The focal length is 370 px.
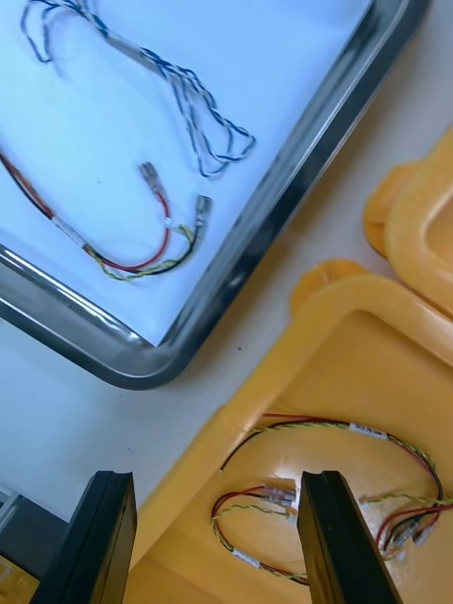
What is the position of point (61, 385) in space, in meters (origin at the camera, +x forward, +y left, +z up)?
(0.263, 0.111, -0.059)

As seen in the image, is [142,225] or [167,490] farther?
[142,225]

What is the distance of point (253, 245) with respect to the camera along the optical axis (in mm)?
181

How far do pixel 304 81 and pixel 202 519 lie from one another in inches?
11.57

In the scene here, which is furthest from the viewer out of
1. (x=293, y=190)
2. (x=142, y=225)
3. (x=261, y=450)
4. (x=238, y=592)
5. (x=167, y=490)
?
(x=238, y=592)

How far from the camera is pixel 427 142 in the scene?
0.186 m

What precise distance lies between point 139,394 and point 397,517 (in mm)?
197

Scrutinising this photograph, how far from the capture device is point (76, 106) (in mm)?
200

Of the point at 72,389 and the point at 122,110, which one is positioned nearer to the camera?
the point at 122,110

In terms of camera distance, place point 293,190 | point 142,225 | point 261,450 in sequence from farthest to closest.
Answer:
1. point 261,450
2. point 142,225
3. point 293,190

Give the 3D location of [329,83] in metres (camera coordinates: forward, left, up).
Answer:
(0.177, -0.054, 0.105)

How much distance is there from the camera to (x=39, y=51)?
0.194m

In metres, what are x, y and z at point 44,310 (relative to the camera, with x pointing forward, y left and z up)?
(0.219, 0.102, -0.005)

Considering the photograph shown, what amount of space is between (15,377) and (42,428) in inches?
1.75

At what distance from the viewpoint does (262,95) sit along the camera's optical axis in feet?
0.611

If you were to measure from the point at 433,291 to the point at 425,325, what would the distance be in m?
0.014

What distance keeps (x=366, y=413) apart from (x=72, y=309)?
195mm

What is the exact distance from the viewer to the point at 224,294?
0.626ft

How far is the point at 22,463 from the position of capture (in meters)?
0.292

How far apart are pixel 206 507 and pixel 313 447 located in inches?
3.74

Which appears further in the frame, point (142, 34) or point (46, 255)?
point (46, 255)

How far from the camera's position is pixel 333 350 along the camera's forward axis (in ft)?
0.737

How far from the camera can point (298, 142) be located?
18.3cm
